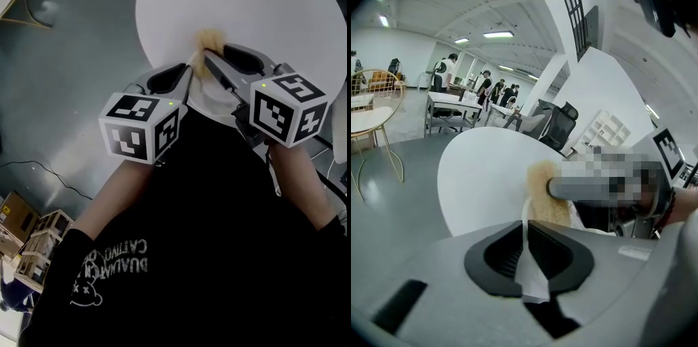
- what is distance of the sponge located at (545,193) to the camera
Report lengths in centimeters. Just the number.
= 12.5
- How far does the point at (540,175) lie from the point of view of this shot, in centimeters? Just the number.
= 13.1
- At what distance from the camera does the point at (487,124) appear, in centimeters? Just the number.
= 202.7
- How far is it from the sponge located at (545,193) over to the point at (499,185), in centimeters? Just the number.
= 7.7
